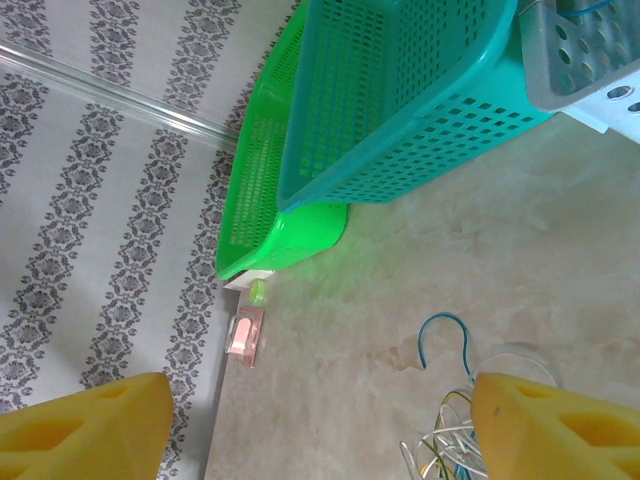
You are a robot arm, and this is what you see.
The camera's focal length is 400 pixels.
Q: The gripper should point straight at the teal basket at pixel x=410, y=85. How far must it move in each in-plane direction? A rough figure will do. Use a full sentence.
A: To aim the arm at the teal basket at pixel x=410, y=85, jog it 10 cm to the right and 4 cm up.
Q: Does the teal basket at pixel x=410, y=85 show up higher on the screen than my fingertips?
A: Yes.
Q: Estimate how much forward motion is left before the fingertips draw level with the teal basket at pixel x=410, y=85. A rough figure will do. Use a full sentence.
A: The approach depth from the fingertips to the teal basket at pixel x=410, y=85 is about 38 cm.
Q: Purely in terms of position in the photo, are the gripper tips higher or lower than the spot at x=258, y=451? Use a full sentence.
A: In the photo, the gripper tips appear higher than the spot at x=258, y=451.
